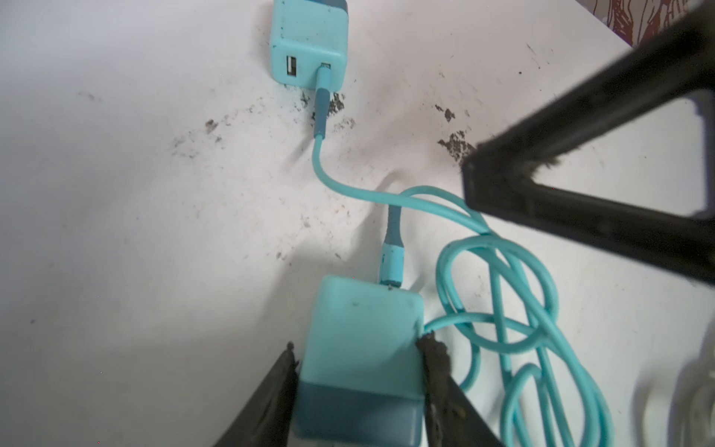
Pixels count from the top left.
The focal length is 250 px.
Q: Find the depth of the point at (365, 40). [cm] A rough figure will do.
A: 17
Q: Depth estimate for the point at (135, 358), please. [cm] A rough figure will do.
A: 9
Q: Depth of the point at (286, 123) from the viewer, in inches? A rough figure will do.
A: 5
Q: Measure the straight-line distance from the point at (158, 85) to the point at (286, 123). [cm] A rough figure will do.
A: 6
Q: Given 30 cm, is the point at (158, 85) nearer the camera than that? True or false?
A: True.
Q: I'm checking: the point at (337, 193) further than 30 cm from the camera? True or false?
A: False.
